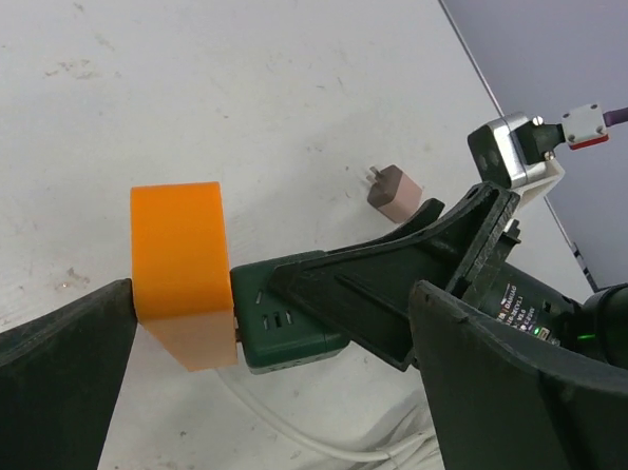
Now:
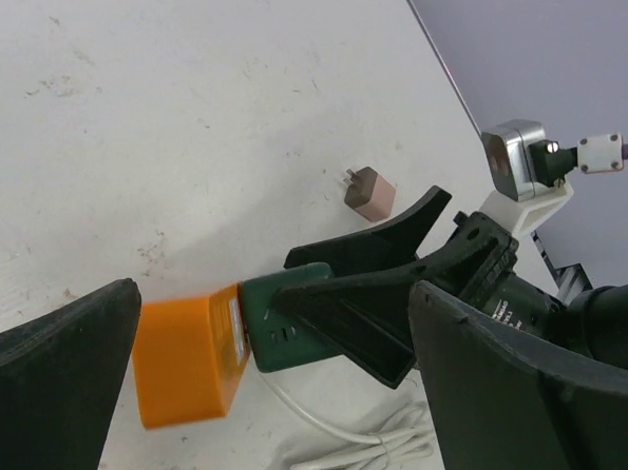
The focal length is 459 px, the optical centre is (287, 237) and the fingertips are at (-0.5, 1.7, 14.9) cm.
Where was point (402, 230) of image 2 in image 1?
[417, 220]
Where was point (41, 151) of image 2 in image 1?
[55, 130]
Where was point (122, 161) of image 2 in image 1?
[137, 145]
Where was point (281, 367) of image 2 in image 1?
[273, 361]
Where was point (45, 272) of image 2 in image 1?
[50, 249]
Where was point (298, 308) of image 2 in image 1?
[293, 286]
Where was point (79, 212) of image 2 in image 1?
[89, 192]
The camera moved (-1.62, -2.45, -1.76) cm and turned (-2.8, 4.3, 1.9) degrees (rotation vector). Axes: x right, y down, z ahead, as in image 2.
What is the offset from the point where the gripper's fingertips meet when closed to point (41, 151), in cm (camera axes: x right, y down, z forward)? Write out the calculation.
Same point in image 1: (55, 130)
Lens distortion: small
Corrected for the turn = (55, 130) rotated by (2.8, -4.3, -1.9) degrees = (3, 110)
Parallax in y = 110 - 151 = -41 px
Pixels from centre = 110 - 237 = -127 px
Depth = (focal length * move down - pixels from centre * move ahead) / parallax = (459 * (-2.45) - (-127) * (-1.76)) / (-41) = (-1124.55 - 223.52) / (-41) = -1348.07 / (-41) = 32.9 cm
Right of the camera ~ -17.8 cm
Down from the camera ~ -6.2 cm
From the fingertips = (right, down, depth) - fingertips = (-17.8, -6.2, 32.9) - (-0.5, 1.7, 14.9) = (-17.3, -7.9, 18.0) cm
Between the fingers? no
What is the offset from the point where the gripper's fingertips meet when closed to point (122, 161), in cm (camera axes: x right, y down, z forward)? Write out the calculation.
Same point in image 1: (137, 145)
Lens distortion: small
Corrected for the turn = (137, 145) rotated by (2.8, -4.3, -1.9) degrees = (92, 124)
Parallax in y = 124 - 161 = -37 px
Pixels from centre = 124 - 237 = -113 px
Depth = (focal length * move down - pixels from centre * move ahead) / parallax = (459 * (-2.45) - (-113) * (-1.76)) / (-37) = (-1124.55 - 198.88) / (-37) = -1323.43 / (-37) = 35.8 cm
Right of the camera = (x - centre x) * depth / focal length = (122 - 287) * 35.8 / 459 = -12.9 cm
Down from the camera = (y - centre y) * depth / focal length = (161 - 237) * 35.8 / 459 = -5.9 cm
From the fingertips = (right, down, depth) - fingertips = (-12.9, -5.9, 35.8) - (-0.5, 1.7, 14.9) = (-12.4, -7.6, 20.9) cm
Between the fingers? no
